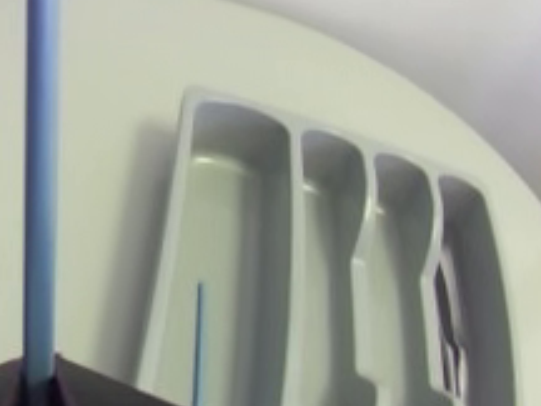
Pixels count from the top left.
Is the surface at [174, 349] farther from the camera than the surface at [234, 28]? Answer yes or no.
No.
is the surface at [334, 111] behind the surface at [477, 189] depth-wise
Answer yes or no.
Yes.
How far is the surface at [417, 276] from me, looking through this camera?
44.5 centimetres.
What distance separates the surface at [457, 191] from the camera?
49.3 centimetres.
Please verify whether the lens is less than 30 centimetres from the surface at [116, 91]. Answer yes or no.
No.
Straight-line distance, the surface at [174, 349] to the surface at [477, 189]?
30.3 centimetres.
